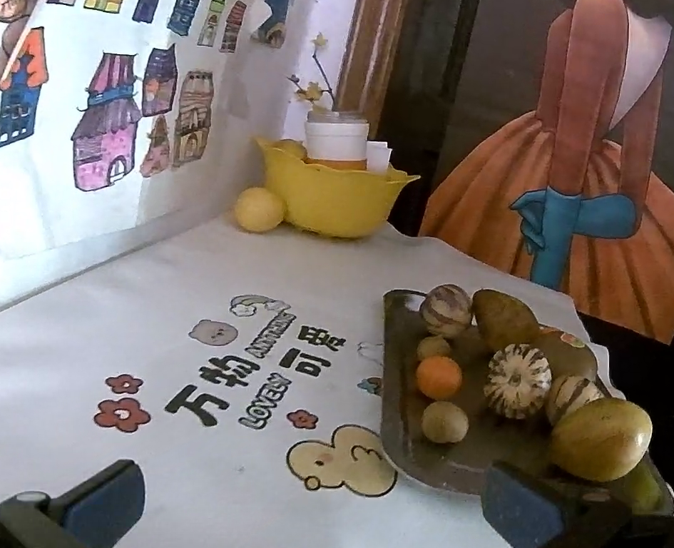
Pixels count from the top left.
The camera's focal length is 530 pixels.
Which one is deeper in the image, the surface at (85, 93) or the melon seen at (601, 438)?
the surface at (85, 93)

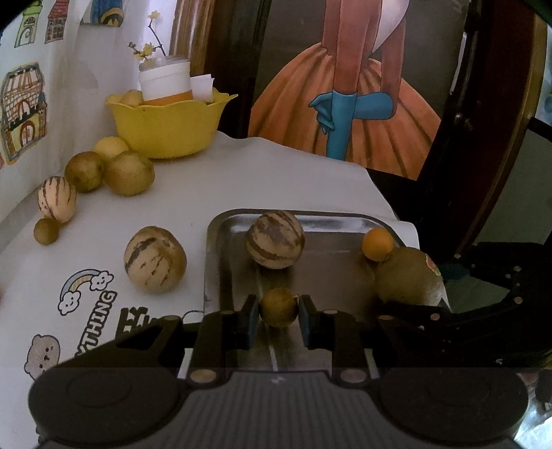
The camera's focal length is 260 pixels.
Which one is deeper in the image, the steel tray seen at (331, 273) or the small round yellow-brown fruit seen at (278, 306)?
the steel tray

